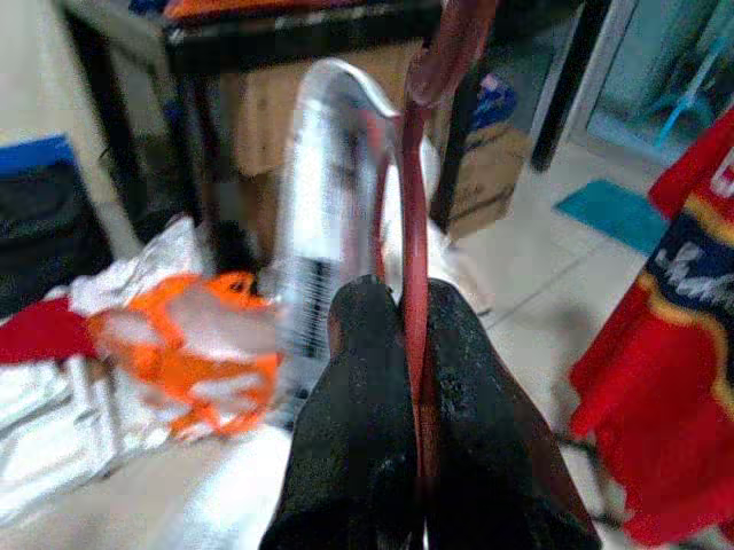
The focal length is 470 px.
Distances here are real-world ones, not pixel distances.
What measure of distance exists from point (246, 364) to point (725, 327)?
2.211 feet

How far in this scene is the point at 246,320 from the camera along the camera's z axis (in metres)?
0.78

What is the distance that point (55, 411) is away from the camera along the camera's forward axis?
2.983 ft

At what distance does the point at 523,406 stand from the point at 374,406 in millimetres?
20

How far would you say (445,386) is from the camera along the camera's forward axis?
0.06m

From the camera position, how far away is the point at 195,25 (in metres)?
0.71

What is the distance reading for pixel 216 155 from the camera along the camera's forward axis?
84.4cm

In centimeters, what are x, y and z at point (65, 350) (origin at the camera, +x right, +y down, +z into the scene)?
(-62.1, 16.4, 95.4)

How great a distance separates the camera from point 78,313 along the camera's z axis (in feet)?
3.30

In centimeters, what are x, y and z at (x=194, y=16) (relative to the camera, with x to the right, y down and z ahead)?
(-26.8, -39.4, 71.7)

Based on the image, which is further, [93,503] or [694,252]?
[93,503]

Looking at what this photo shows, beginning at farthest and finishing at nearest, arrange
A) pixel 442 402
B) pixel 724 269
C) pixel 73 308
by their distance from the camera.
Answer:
pixel 73 308 > pixel 724 269 > pixel 442 402

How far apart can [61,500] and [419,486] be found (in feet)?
3.37

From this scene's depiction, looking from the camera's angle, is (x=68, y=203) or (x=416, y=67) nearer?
(x=416, y=67)

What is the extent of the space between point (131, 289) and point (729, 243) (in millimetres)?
1100

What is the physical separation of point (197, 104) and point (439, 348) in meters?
0.81

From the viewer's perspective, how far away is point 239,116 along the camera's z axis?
85.1cm

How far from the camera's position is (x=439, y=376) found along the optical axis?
0.07 meters

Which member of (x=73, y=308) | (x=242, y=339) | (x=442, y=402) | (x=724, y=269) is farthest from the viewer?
(x=73, y=308)

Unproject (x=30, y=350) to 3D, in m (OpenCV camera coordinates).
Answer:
(-0.695, 0.164, 0.956)

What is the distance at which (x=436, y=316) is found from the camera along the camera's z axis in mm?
77

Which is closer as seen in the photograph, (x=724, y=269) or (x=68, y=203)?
(x=724, y=269)

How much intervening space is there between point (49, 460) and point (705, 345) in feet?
3.64
